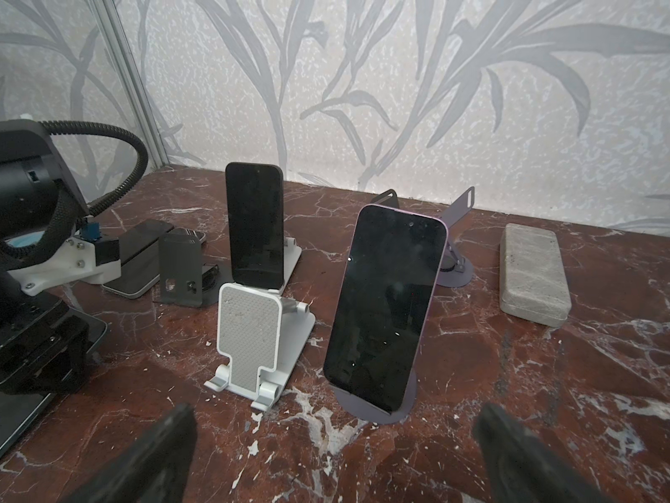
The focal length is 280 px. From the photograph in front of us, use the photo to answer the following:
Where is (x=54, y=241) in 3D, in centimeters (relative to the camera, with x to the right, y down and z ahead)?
(-21.1, -0.7, 21.0)

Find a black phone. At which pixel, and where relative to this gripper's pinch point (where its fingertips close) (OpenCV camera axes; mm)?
(254, 227), offset (-100, -79, 254)

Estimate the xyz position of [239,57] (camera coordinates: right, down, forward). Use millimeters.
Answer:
(-204, -385, 603)

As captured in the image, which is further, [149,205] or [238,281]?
[149,205]

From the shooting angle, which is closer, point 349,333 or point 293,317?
point 349,333

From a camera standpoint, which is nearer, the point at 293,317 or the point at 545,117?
the point at 293,317

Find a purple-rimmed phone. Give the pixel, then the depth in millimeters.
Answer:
[383, 305], 222 millimeters

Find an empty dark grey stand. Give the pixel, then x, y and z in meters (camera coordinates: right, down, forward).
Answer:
(179, 270), at (-0.192, 0.022, 0.346)

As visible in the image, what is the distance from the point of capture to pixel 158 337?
333 millimetres

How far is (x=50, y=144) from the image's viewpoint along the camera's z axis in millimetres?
203

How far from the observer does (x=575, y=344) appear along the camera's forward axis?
1.032 ft

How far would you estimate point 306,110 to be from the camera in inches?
24.12

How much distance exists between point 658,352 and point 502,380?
184 mm

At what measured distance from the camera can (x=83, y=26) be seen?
610 mm

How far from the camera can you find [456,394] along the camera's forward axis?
274 millimetres

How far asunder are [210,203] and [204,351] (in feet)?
1.159

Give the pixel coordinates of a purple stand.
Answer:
[370,410]

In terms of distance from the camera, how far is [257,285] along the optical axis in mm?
372

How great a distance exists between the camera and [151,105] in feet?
2.440

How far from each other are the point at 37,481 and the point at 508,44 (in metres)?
0.739

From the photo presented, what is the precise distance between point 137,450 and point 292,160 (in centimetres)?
66.8
